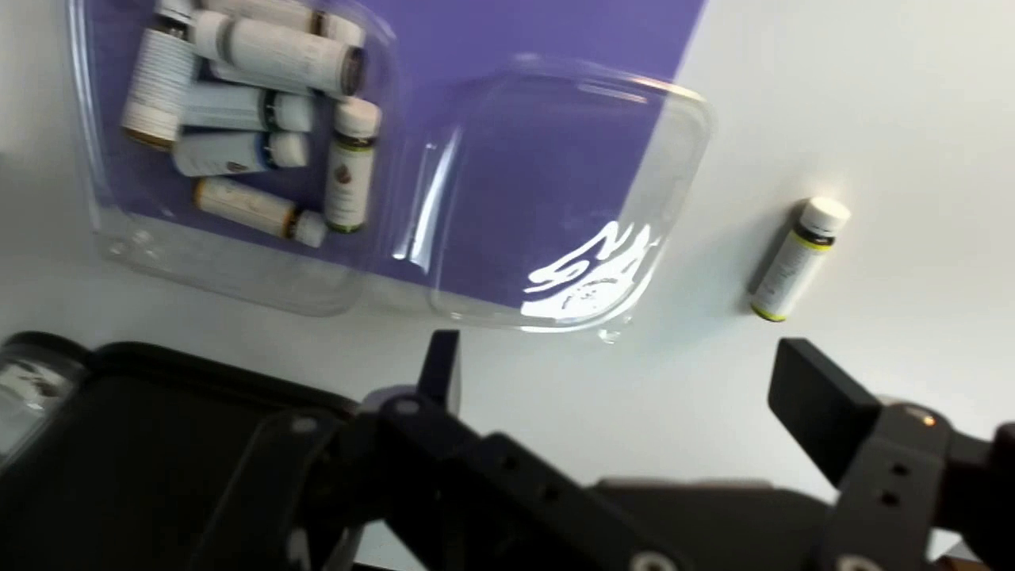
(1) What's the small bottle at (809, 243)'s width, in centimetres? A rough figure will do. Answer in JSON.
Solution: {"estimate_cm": 3}
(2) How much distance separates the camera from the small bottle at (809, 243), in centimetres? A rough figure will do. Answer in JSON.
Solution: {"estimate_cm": 34}
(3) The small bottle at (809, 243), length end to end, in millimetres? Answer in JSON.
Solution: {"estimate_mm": 83}
